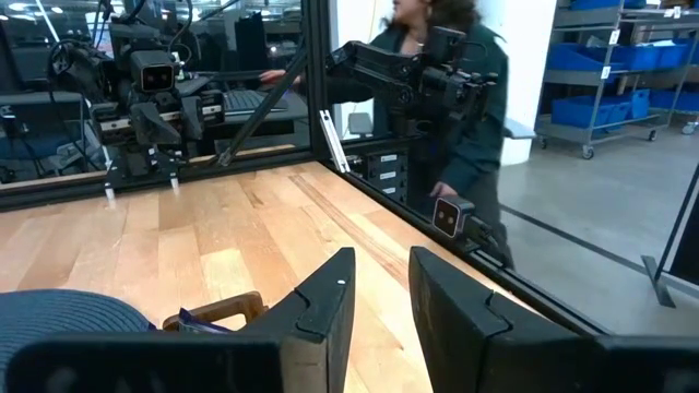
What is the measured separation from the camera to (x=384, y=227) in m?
0.515

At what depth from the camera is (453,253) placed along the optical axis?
45.0cm

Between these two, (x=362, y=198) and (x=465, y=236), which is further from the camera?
(x=362, y=198)

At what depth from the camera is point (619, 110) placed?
3.359 m

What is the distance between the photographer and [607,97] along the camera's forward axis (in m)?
3.344

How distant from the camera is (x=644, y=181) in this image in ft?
8.692

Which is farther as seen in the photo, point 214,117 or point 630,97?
point 630,97

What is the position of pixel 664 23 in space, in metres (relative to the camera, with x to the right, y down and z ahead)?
(2.858, -1.621, 3.215)

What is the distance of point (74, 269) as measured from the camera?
1.402 ft

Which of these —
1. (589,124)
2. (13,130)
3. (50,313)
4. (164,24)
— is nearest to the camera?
(50,313)

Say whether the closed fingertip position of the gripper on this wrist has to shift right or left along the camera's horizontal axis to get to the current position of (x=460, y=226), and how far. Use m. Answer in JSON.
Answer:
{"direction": "right", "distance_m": 0.125}

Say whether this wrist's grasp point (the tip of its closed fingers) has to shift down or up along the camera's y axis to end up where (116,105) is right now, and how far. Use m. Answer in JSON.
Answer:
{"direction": "up", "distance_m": 0.150}

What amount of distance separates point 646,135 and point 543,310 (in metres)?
4.680

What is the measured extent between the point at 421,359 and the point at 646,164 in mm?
3689

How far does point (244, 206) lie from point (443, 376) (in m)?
0.547

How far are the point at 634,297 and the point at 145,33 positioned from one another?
6.369ft

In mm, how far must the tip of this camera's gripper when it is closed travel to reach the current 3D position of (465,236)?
358

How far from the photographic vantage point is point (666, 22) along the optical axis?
10.544 ft

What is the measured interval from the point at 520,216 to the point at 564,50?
1974mm

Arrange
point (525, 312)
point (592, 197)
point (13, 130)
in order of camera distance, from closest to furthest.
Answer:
point (525, 312)
point (13, 130)
point (592, 197)

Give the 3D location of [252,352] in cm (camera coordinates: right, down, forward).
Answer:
(-1.0, 1.5, 3.5)

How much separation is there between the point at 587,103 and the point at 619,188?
104.6cm

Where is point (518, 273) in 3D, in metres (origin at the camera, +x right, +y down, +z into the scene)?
(0.189, 0.084, 0.401)

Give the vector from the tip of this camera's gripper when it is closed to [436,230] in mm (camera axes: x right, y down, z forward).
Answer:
(102, 22, 367)

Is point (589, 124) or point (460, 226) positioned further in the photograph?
point (589, 124)

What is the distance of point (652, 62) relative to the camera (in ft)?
10.877

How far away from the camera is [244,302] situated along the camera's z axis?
0.921 feet
